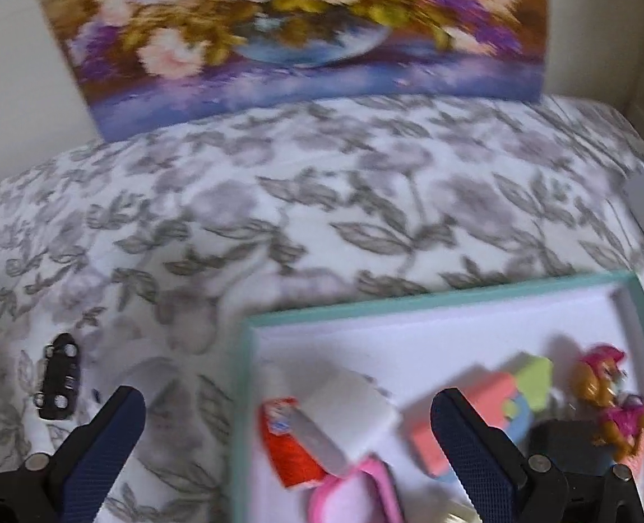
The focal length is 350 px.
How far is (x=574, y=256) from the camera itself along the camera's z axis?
0.748ft

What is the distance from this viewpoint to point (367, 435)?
148 mm

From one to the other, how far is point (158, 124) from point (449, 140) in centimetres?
35.0

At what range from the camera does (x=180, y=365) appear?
0.22 meters

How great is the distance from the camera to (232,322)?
23.2cm

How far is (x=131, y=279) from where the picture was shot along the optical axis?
26.3 cm

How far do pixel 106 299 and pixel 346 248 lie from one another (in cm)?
20.8

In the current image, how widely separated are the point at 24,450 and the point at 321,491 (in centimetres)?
26.3

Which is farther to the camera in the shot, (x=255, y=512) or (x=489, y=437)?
(x=255, y=512)

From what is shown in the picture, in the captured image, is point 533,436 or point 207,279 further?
point 207,279

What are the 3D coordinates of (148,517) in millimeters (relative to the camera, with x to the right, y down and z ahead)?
(-110, 167, 158)

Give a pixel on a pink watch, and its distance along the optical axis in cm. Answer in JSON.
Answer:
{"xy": [360, 518], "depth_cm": 15.2}

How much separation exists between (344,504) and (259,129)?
349 millimetres

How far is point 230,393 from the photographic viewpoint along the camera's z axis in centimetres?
20.4

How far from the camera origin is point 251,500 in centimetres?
15.7

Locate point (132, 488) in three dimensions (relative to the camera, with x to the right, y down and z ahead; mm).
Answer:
(-125, 153, 169)

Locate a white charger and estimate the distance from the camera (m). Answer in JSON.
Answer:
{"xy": [355, 412], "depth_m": 0.156}

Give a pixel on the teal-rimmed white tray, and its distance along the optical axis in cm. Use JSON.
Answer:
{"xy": [248, 398], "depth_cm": 18.2}

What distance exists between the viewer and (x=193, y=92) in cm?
36.0

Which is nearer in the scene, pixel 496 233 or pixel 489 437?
pixel 489 437
